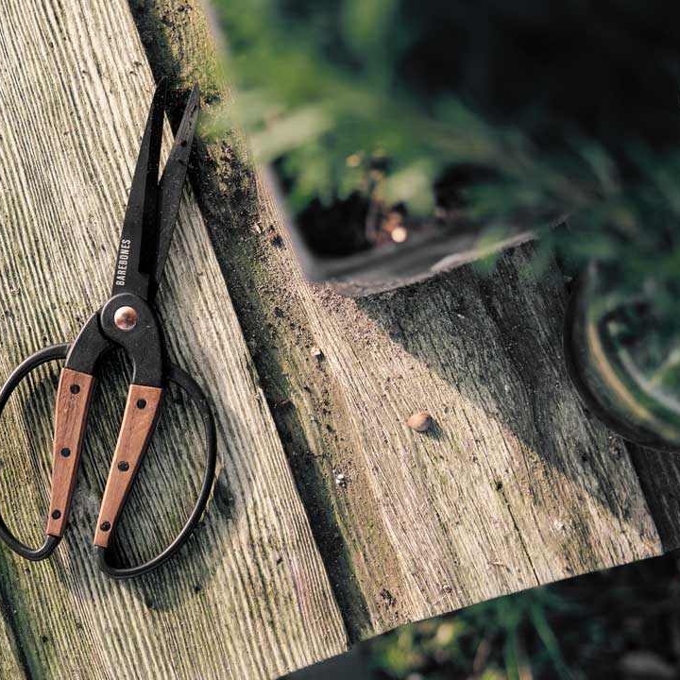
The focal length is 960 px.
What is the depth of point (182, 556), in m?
0.394
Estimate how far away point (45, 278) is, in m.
0.396
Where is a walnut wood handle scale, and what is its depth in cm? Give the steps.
Pixel: (67, 444)
Edge pixels: (55, 535), (76, 372)
Span in the image = √((76 − 55)² + (535 − 372)²) = 164 px
True span ≈ 6.7 cm
Distance from the camera = focal length × true span / span in the image = 960 × 6.7 / 164 = 39.2 cm
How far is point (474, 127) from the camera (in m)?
0.263
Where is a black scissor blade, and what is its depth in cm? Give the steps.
Pixel: (174, 182)
Edge pixels: (151, 298), (196, 82)
Span in the image = √((196 − 151)² + (298 − 82)²) = 221 px
True span ≈ 9.0 cm
Distance from the camera = focal length × true span / span in the image = 960 × 9.0 / 221 = 39.1 cm
